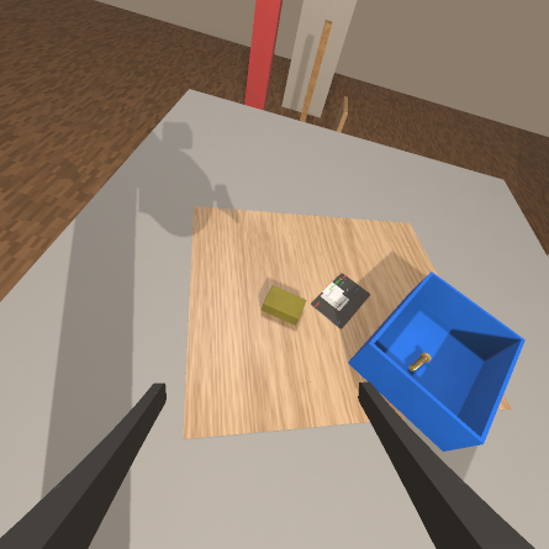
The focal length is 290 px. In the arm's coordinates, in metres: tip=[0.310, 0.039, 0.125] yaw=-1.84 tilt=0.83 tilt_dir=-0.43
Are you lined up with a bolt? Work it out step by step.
Bolt: pixel (420, 362)
Going straight down, the gripper lands at: (228, 450)
Offset right in the picture: about 0.232 m
Offset up in the picture: about 0.100 m
Picture right, in the arm's axes = (cos(yaw), sin(yaw)) = (cos(-1.84), sin(-1.84)) = (-0.266, -0.964)
Picture up, in the arm's axes = (-sin(yaw), cos(yaw)) = (0.964, -0.266)
Move = offset right * picture right + offset up * picture up = 0.232 * (-0.266, -0.964) + 0.100 * (0.964, -0.266) = (0.035, -0.250) m
Target = tip + move = (0.310, 0.039) + (0.035, -0.250) = (0.345, -0.211) m
Length of the move = sqrt(0.035^2 + (-0.250)^2) = 0.252 m
Lined up (within 0.02 m)? 0.252 >= 0.02, so no
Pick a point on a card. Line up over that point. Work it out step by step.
Card: pixel (341, 300)
Going straight down, the gripper lands at: (228, 450)
Offset right in the picture: about 0.146 m
Offset up in the picture: about 0.192 m
Picture right, in the arm's axes = (cos(yaw), sin(yaw)) = (cos(-1.84), sin(-1.84)) = (-0.266, -0.964)
Picture up, in the arm's axes = (-sin(yaw), cos(yaw)) = (0.964, -0.266)
Move = offset right * picture right + offset up * picture up = 0.146 * (-0.266, -0.964) + 0.192 * (0.964, -0.266) = (0.146, -0.192) m
Target = tip + move = (0.310, 0.039) + (0.146, -0.192) = (0.456, -0.153) m
Length of the move = sqrt(0.146^2 + (-0.192)^2) = 0.241 m
Lined up before the move (within 0.02 m)? 0.241 >= 0.02, so no
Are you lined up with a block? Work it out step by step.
Block: pixel (283, 305)
Going straight down, the gripper lands at: (228, 450)
Offset right in the picture: about 0.056 m
Offset up in the picture: about 0.162 m
Picture right, in the arm's axes = (cos(yaw), sin(yaw)) = (cos(-1.84), sin(-1.84)) = (-0.266, -0.964)
Picture up, in the arm's axes = (-sin(yaw), cos(yaw)) = (0.964, -0.266)
Move = offset right * picture right + offset up * picture up = 0.056 * (-0.266, -0.964) + 0.162 * (0.964, -0.266) = (0.141, -0.097) m
Target = tip + move = (0.310, 0.039) + (0.141, -0.097) = (0.451, -0.058) m
Length of the move = sqrt(0.141^2 + (-0.097)^2) = 0.171 m
Lined up (within 0.02 m)? 0.171 >= 0.02, so no
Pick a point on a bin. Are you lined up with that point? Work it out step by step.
Bin: pixel (453, 367)
Going straight down, the gripper lands at: (228, 450)
Offset right in the picture: about 0.288 m
Offset up in the picture: about 0.101 m
Picture right, in the arm's axes = (cos(yaw), sin(yaw)) = (cos(-1.84), sin(-1.84)) = (-0.266, -0.964)
Picture up, in the arm's axes = (-sin(yaw), cos(yaw)) = (0.964, -0.266)
Move = offset right * picture right + offset up * picture up = 0.288 * (-0.266, -0.964) + 0.101 * (0.964, -0.266) = (0.021, -0.304) m
Target = tip + move = (0.310, 0.039) + (0.021, -0.304) = (0.331, -0.265) m
Length of the move = sqrt(0.021^2 + (-0.304)^2) = 0.305 m
Lined up (within 0.02 m)? 0.305 >= 0.02, so no
